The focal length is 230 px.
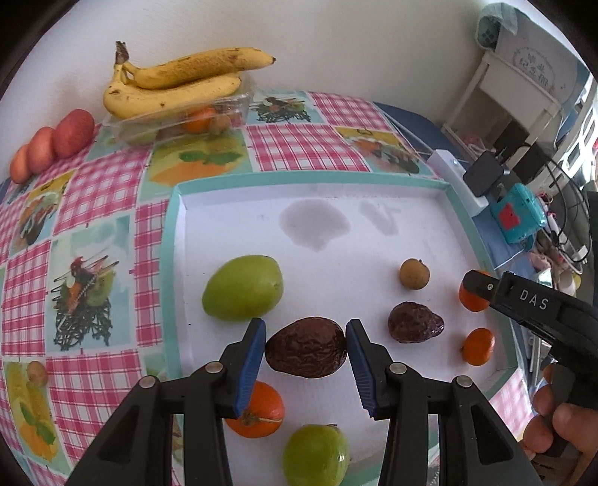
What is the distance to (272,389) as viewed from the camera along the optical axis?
109 millimetres

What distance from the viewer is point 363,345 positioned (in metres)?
0.086

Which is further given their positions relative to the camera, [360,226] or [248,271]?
[360,226]

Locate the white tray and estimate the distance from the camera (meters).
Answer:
[239, 194], 0.182 meters

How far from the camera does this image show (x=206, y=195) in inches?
6.77

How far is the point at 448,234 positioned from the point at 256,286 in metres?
0.222

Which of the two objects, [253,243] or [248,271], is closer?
[248,271]

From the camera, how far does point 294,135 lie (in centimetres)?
26.5

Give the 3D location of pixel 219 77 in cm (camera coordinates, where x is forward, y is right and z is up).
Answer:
(20.9, -9.4, 19.9)

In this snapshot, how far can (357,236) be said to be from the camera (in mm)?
194

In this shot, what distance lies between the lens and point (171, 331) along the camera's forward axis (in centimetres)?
11.3

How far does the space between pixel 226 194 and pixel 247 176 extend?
2.3 cm

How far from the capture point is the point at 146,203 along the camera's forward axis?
0.574 ft

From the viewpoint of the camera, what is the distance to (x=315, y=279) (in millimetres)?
167

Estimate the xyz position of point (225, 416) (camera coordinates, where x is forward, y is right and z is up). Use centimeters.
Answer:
(5.7, -2.5, -5.6)

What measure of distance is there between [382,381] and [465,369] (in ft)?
0.552

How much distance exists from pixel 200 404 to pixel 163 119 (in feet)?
0.837

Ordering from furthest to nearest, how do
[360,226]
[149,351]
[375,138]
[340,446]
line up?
[375,138]
[360,226]
[149,351]
[340,446]
